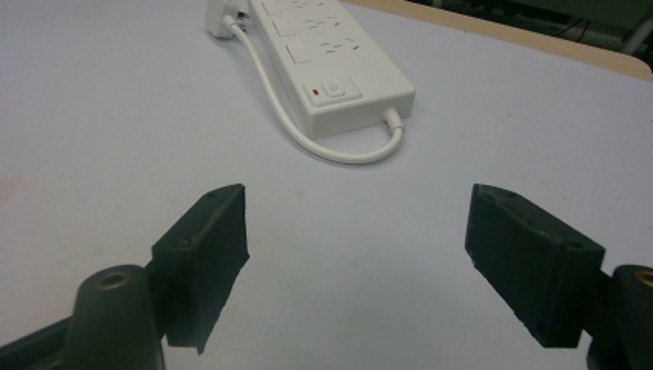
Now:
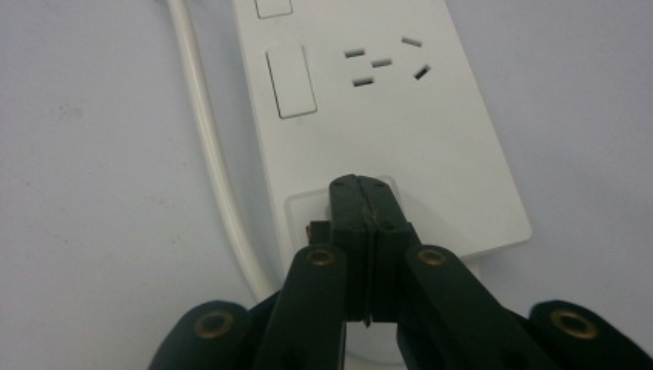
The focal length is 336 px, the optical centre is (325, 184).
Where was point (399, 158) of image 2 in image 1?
[351, 71]
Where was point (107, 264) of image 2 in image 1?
[209, 135]
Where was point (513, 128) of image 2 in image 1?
[408, 78]
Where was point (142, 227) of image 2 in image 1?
[226, 122]
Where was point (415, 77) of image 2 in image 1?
[353, 49]
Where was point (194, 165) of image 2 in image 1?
[251, 99]
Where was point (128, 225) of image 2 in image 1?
[219, 122]
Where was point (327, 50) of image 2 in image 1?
[313, 44]
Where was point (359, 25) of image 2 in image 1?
[326, 37]
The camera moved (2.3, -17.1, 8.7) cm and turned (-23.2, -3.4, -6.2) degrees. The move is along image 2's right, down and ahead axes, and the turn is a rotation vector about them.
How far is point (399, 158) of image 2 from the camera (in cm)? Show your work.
Match in image 1: (351, 71)
Lens distortion: small
Without the rotation = (351, 71) rotated by (23.2, 3.4, 6.2) degrees = (406, -112)
Disparity in y = -112 - 158 = -270 px
Pixels from centre = -112 - 184 = -296 px
Depth = (focal length * move down - pixels from centre * move ahead) / disparity = (336 * (-17.1) - (-296) * 8.7) / (-270) = (-5745.6 - (-2575.2)) / (-270) = -3170.4 / (-270) = 11.7 cm
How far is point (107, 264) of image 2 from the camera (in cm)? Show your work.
Match in image 1: (209, 135)
Lens distortion: small
Without the rotation = (209, 135) rotated by (23.2, 3.4, 6.2) degrees = (229, -33)
Disparity in y = -33 - 264 = -297 px
Pixels from centre = -33 - 184 = -217 px
Depth = (focal length * move down - pixels from centre * move ahead) / disparity = (336 * (-17.1) - (-217) * 8.7) / (-297) = (-5745.6 - (-1887.9)) / (-297) = -3857.7 / (-297) = 13.0 cm
